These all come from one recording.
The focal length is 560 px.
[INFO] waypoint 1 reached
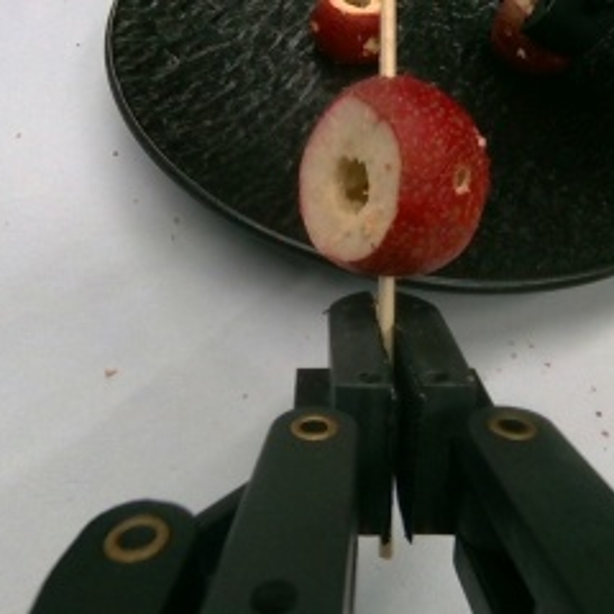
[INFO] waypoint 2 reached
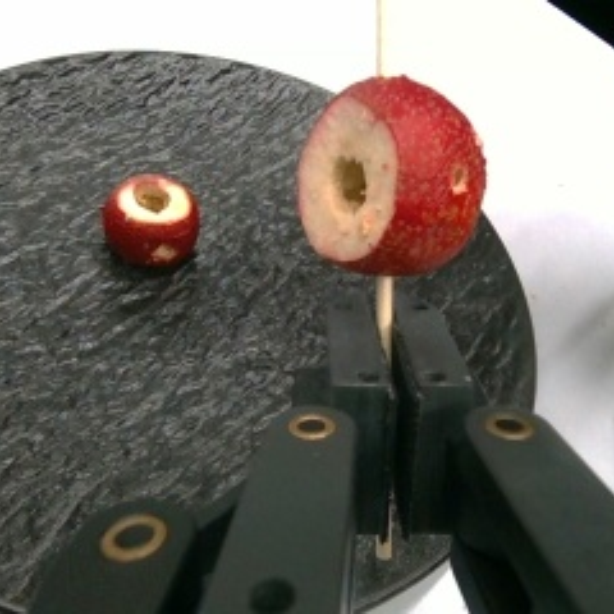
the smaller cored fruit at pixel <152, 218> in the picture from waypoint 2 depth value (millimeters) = 162
